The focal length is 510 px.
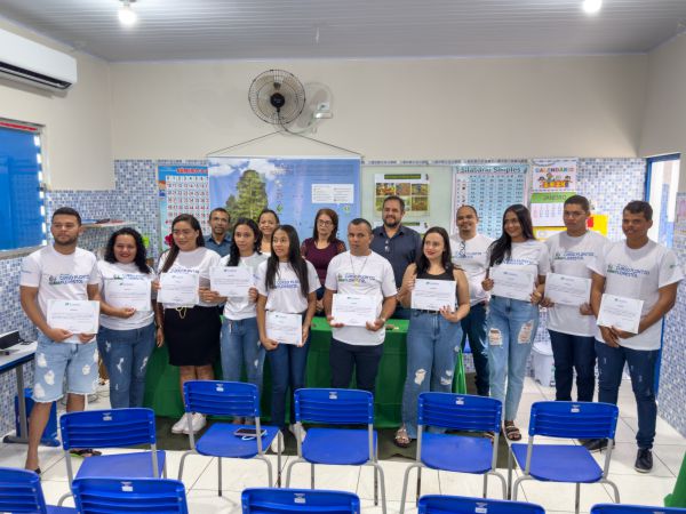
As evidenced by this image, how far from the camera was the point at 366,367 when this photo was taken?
11.3ft

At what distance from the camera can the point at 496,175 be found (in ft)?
17.4

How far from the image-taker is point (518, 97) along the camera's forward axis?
17.1 ft

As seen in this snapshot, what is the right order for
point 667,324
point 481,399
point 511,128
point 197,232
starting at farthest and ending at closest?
point 511,128
point 667,324
point 197,232
point 481,399

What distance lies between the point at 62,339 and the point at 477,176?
13.3ft

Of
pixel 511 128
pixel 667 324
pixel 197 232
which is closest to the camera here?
pixel 197 232

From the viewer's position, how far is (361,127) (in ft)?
17.6

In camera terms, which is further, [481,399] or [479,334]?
[479,334]

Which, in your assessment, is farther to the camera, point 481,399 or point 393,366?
point 393,366

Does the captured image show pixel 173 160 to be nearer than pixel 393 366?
No

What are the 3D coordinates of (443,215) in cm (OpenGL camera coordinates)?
(107, 45, -543)

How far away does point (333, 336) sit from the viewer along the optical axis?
3.46 m

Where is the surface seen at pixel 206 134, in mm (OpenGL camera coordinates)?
(-1470, 1322, -5461)

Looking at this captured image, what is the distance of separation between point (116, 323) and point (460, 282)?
92.6 inches

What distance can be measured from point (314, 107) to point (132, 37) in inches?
71.8

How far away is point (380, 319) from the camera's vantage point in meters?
3.38

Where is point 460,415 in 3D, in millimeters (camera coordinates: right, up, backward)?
(633, -855, -2740)

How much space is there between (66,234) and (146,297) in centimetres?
63

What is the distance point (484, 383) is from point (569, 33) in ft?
10.3

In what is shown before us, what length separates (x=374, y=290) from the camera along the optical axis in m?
3.39

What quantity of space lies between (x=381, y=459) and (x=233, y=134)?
11.9 feet

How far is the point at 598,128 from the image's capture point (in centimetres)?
517

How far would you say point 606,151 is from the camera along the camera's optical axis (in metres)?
5.19
